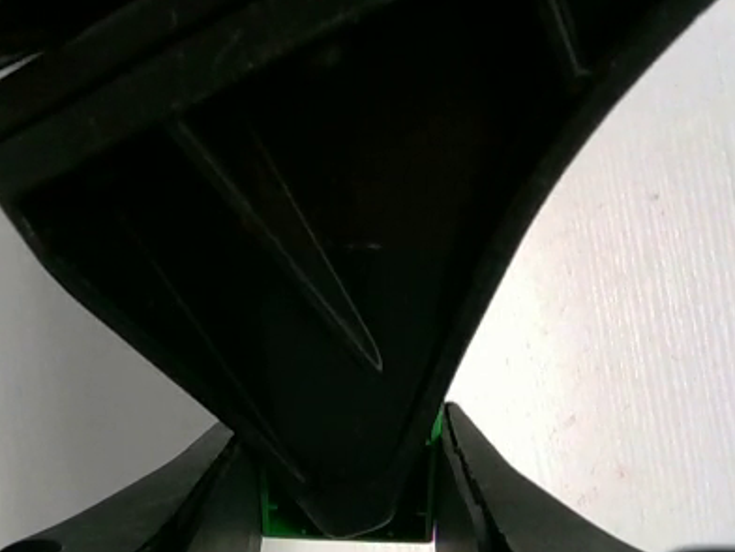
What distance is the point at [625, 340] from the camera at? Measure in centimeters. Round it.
Somewhere near 33 centimeters.
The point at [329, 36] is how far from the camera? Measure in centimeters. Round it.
Its depth is about 7 centimeters.
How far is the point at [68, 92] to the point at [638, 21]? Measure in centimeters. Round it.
The distance is about 5 centimeters.
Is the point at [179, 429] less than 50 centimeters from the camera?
yep
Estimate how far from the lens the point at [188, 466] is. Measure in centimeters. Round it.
Roughly 11 centimeters from the viewpoint.
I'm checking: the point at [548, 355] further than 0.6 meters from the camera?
nope
